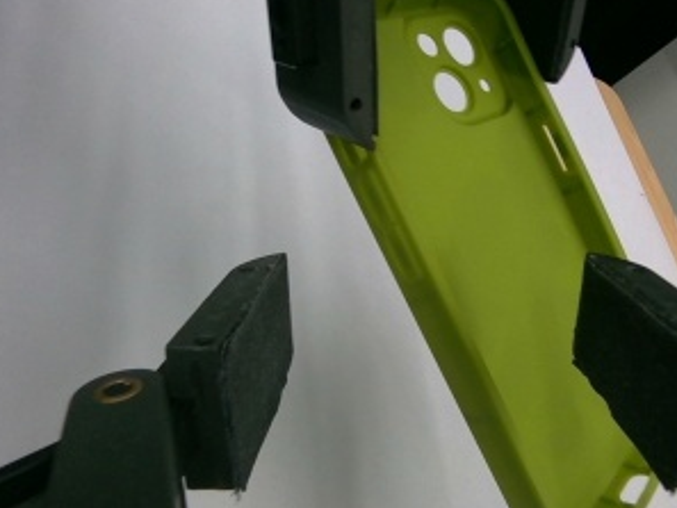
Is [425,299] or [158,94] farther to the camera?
[158,94]

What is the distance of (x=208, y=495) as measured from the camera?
0.559 feet

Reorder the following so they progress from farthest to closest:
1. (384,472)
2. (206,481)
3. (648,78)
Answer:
(648,78) > (384,472) > (206,481)

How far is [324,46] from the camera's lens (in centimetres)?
9.3

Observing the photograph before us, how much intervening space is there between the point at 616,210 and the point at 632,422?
37.8 cm

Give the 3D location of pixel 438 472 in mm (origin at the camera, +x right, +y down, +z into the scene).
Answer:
(44, 95, 211)

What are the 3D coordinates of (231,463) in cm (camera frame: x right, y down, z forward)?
(-1.5, 2.9, 7.0)

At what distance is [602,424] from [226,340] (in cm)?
11.5

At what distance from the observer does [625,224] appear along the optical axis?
1.292 feet

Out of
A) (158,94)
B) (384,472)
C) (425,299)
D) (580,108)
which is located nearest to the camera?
(425,299)

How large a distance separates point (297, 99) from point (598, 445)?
0.389 ft

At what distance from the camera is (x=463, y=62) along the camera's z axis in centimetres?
14.5

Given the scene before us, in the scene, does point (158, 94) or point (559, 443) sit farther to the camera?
point (158, 94)

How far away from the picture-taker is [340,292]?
0.232m

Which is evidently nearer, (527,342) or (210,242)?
(527,342)

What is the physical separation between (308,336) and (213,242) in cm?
5.6

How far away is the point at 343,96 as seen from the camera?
9.5cm

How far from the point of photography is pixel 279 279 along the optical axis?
0.093 m

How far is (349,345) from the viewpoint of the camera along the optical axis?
222 mm

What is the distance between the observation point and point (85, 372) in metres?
0.172

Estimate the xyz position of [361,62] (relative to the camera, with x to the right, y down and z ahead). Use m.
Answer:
(0.005, -0.036, 0.094)

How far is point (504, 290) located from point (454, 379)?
0.097 feet

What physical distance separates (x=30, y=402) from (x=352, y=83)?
141 mm
